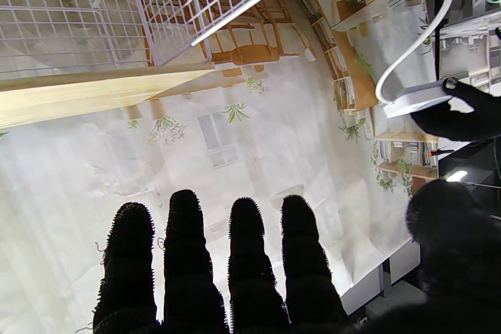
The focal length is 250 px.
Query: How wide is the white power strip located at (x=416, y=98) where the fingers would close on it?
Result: 4.0 cm
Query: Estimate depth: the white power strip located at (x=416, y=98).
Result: 39.3 cm
